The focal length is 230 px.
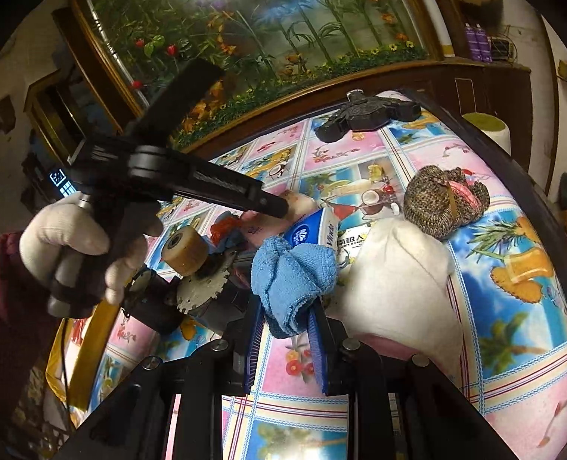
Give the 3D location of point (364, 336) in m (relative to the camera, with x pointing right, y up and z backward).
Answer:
(0.045, -0.058, -0.111)

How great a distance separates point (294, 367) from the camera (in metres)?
0.14

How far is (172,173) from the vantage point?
0.11m

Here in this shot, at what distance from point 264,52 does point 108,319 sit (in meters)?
1.33

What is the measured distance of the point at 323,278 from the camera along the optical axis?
0.347 ft

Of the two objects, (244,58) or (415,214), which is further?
(244,58)

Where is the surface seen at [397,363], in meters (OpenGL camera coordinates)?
(0.043, -0.049, -0.067)

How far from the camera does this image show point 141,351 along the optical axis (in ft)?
0.70

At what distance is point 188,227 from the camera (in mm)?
158

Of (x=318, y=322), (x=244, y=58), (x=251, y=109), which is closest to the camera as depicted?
(x=318, y=322)

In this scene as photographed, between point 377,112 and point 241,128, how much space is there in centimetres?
105.4

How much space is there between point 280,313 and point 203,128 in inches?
58.19

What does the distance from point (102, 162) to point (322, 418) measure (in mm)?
194

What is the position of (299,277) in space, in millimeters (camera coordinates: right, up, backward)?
(7, -21, -103)

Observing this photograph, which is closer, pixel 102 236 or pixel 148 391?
pixel 148 391

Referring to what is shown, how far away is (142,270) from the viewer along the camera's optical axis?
0.22 metres

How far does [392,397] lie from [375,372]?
54 millimetres

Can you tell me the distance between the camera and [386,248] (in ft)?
0.41

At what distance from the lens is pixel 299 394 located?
4.84 inches

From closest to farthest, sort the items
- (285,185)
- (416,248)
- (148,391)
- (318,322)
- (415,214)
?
(148,391) < (318,322) < (416,248) < (415,214) < (285,185)

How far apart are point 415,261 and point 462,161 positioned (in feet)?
0.62

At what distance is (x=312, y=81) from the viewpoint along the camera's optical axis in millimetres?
1035

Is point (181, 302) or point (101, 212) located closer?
point (101, 212)
